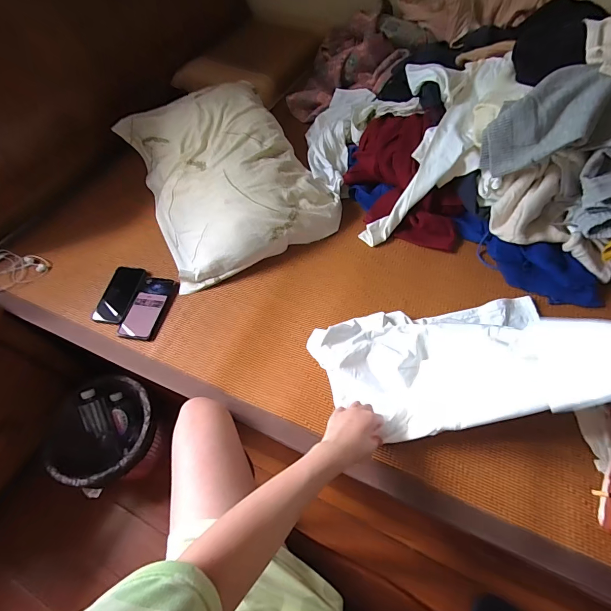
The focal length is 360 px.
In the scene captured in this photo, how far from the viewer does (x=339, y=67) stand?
1.180 m

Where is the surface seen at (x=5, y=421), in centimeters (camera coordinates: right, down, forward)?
(-73.9, 28.5, 87.7)

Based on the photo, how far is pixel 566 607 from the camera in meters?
0.635

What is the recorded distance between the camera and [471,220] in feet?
2.815

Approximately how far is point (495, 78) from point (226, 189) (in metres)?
0.677

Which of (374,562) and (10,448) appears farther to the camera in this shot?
(374,562)

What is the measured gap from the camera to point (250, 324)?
0.775 m

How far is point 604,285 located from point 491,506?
52.6 cm

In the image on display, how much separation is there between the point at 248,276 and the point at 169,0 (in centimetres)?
100.7

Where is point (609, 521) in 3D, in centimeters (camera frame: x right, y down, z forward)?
(43.3, 30.8, 50.8)

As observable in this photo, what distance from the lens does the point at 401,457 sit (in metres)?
0.596

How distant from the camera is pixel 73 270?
0.891m

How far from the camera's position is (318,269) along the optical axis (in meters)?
0.837

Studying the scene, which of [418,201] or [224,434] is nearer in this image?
[224,434]

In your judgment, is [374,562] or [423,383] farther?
[374,562]

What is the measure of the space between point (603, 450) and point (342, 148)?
90.9 centimetres

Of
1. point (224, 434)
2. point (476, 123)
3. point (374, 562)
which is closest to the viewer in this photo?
point (224, 434)

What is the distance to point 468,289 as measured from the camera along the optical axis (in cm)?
78.9

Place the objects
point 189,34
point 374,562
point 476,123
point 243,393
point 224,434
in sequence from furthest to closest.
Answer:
point 189,34 > point 374,562 > point 476,123 > point 243,393 > point 224,434

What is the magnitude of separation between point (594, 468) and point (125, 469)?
95.4cm

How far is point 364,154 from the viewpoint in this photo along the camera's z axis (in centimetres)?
92.5

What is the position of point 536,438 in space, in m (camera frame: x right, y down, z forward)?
(0.398, 0.230, 0.615)

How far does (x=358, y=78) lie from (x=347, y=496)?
1280mm
